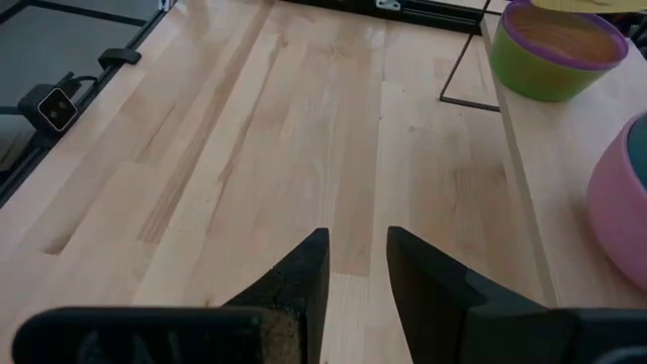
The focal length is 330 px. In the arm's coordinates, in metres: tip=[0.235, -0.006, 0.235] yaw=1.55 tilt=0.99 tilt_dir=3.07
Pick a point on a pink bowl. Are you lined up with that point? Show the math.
Pink bowl: at (617, 193)
Going straight down, the gripper lands at: (312, 361)
Gap right in the image ≈ 0.175 m
Gap up in the image ≈ 0.065 m
Image right, in the arm's axes = (cos(yaw), sin(yaw)) = (cos(1.55), sin(1.55)) = (0.021, 1.000)
Image up, in the arm's axes = (-sin(yaw), cos(yaw)) = (-1.000, 0.021)
Move = gap right × image right + gap up × image up = 0.175 × (0.021, 1.000) + 0.065 × (-1.000, 0.021) = (-0.061, 0.176) m
Target = tip + move = (0.235, -0.006) + (-0.061, 0.176) = (0.174, 0.170) m
Distance to move = √((-0.061)² + 0.176²) = 0.186 m
Lined up (within 0.02 m)? 0.186 ≥ 0.02, so no
